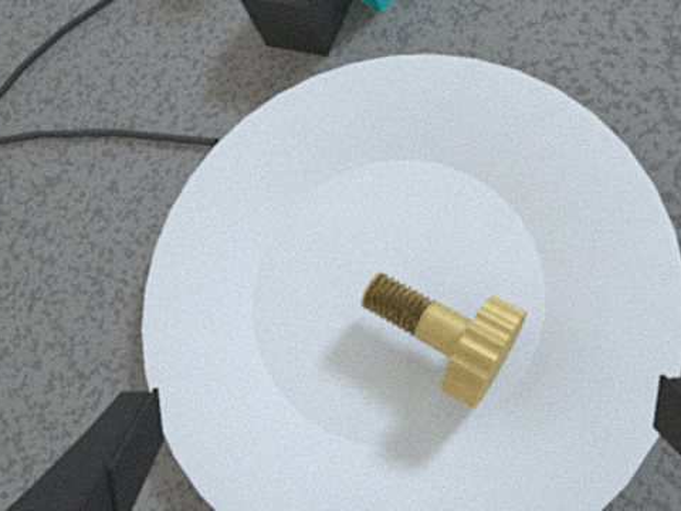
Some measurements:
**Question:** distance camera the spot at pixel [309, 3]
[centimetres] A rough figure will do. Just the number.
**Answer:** 26

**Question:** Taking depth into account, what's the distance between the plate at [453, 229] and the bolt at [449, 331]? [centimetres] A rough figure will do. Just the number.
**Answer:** 5

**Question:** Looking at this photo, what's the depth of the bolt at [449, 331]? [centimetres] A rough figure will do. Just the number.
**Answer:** 21

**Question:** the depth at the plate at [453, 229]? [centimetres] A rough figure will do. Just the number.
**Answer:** 25

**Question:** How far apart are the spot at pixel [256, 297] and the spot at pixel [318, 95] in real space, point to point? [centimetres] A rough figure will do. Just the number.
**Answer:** 9

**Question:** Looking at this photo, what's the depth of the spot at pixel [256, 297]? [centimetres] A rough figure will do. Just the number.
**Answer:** 26

